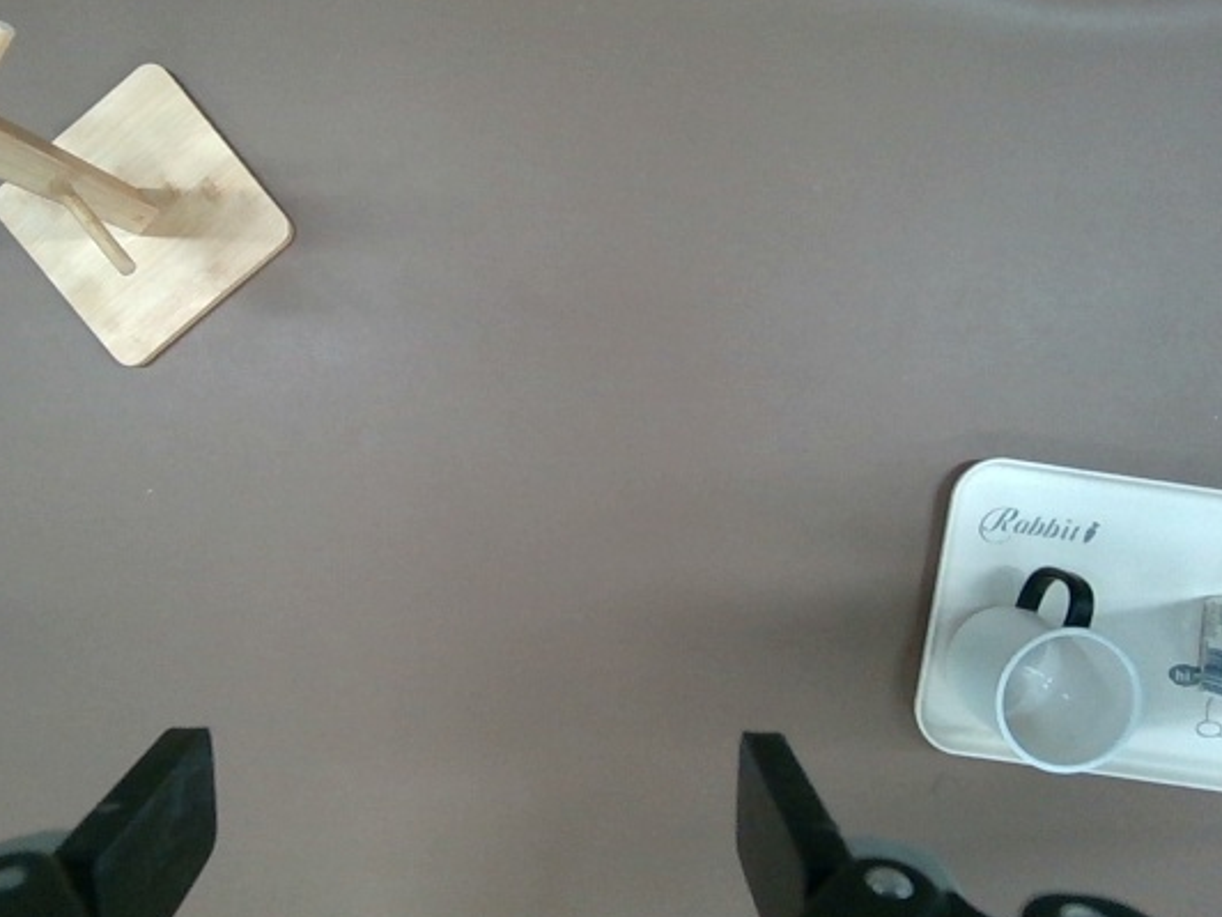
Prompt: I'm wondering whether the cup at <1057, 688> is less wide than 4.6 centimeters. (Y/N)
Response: N

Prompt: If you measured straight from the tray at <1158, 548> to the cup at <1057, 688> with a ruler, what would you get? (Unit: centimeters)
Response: 12.9 centimeters

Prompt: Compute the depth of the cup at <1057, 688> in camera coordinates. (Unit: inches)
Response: 25.5 inches

